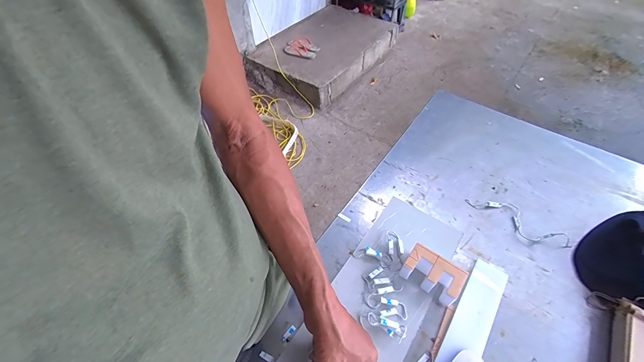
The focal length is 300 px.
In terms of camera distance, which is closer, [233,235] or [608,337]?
[233,235]

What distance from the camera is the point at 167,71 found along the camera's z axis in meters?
0.208

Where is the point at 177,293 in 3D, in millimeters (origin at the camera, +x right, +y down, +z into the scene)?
(-112, 87, 229)

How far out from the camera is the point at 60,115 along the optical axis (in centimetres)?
14.5

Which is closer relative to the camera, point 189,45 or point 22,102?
point 22,102

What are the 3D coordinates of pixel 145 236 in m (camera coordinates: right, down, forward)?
(-0.125, 0.039, 0.210)

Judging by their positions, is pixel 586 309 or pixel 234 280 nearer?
pixel 234 280

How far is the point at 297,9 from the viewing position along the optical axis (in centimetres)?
214.7

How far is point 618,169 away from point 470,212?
364mm

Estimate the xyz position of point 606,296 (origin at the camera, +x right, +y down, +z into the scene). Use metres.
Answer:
(0.434, 0.176, 0.451)

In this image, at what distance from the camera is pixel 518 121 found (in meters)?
0.685

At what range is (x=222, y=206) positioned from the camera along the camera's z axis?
0.913 feet

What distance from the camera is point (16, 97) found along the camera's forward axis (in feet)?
0.427

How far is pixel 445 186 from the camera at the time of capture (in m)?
0.583

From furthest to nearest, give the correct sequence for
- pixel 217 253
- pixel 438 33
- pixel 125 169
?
pixel 438 33, pixel 217 253, pixel 125 169

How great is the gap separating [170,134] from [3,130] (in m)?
0.087

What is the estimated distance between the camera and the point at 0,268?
0.156m

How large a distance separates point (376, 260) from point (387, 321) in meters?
0.101

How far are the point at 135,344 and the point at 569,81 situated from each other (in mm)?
2925

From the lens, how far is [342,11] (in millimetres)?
2321

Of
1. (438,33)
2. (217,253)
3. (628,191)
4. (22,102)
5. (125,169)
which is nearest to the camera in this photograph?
(22,102)

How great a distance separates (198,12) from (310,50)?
1.965m

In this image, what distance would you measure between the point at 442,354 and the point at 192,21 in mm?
473
